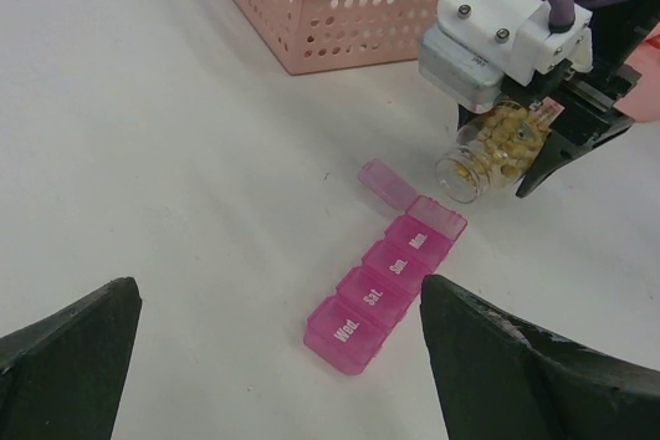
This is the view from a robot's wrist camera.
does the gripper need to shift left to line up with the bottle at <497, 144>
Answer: no
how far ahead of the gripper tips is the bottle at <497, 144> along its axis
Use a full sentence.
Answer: The along-axis distance from the fingertips to the bottle at <497, 144> works out to 0.151 metres.
